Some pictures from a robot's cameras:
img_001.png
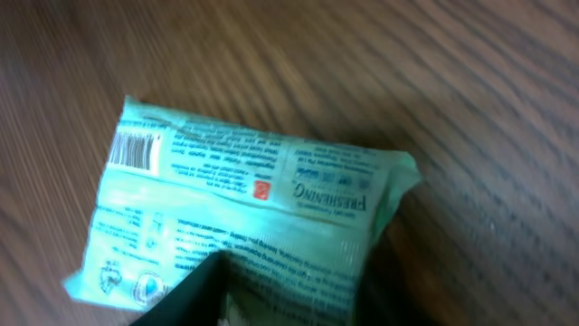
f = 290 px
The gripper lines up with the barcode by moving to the left.
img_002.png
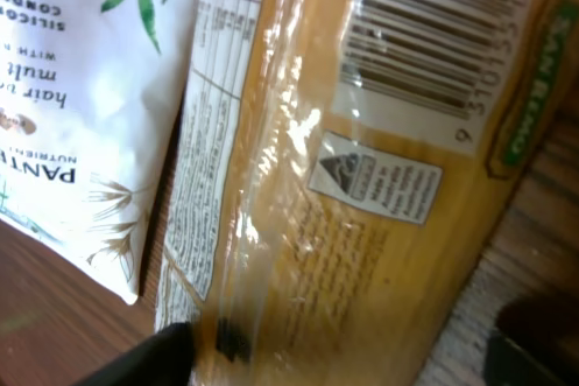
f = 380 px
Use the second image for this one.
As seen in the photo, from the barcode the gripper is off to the left.
